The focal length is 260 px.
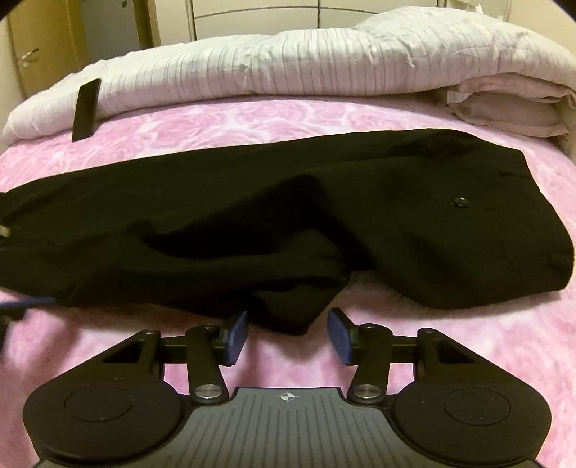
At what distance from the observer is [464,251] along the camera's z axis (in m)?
0.17

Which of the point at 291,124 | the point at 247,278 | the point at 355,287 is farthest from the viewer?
the point at 291,124

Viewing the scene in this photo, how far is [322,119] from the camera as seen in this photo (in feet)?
1.25

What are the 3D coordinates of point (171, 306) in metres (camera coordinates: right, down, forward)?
(-0.073, 0.038, 0.166)

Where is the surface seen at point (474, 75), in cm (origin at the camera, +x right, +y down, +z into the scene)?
(36.9, -33.4, 33.3)

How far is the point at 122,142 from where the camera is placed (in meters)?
0.41

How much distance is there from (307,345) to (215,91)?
1.618 ft

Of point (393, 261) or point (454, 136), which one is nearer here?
point (393, 261)

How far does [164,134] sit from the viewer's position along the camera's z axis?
396 mm

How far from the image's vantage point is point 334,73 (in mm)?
399

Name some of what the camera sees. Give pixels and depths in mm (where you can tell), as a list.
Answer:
- rolled white quilt [288, 68]: 406 mm
- black strap [86, 107]: 455 mm
- pink rose-patterned bedspread [509, 341]

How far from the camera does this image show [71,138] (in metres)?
0.51

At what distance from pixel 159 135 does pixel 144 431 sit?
46.2 cm

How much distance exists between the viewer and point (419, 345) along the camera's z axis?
0.08m

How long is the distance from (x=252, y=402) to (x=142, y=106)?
650 millimetres

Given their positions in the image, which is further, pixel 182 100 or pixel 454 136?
pixel 182 100

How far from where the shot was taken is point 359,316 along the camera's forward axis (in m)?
0.17

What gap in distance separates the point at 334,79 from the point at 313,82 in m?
0.04
